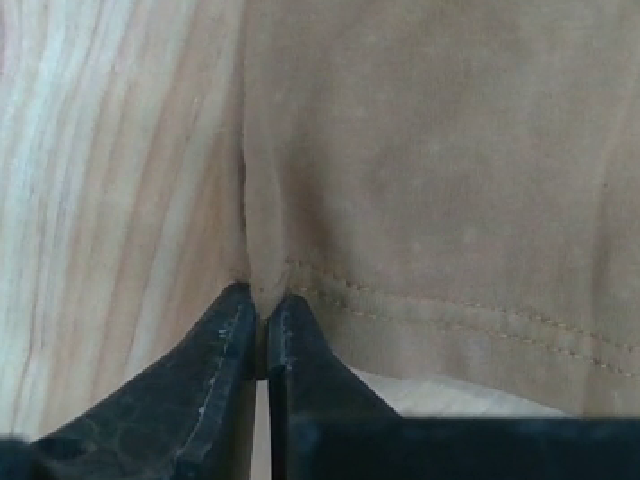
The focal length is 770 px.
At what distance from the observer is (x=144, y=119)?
0.14m

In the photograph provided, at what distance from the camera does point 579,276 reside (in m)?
0.17

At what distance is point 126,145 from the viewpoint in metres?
0.14

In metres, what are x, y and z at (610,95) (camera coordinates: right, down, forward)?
(0.057, -0.028, 0.152)

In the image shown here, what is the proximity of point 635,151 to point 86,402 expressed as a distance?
0.12 m

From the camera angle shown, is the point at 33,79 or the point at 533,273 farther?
the point at 533,273

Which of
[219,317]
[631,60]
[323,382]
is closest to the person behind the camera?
[323,382]

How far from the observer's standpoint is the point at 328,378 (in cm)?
10.0

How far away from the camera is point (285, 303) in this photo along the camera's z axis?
0.14 m

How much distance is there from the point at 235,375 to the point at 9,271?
0.190 ft

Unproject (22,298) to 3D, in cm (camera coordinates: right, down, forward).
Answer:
(-5.6, 1.1, 14.3)

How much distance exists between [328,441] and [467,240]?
0.12 m

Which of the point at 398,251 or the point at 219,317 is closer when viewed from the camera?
the point at 219,317

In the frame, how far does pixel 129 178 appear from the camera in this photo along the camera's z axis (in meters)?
0.14

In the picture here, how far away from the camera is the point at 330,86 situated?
0.461 ft

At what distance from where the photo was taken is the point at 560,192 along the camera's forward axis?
157 mm

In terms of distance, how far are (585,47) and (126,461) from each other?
117mm

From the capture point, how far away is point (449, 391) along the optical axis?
0.551 ft

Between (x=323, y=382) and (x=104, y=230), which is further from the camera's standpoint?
(x=104, y=230)

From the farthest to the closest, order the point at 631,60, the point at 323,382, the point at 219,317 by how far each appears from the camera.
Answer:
the point at 631,60, the point at 219,317, the point at 323,382

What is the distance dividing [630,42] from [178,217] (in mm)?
93

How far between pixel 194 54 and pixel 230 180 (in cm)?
2.4

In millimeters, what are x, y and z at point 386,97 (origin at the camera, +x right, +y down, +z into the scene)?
(12, -27, 143)
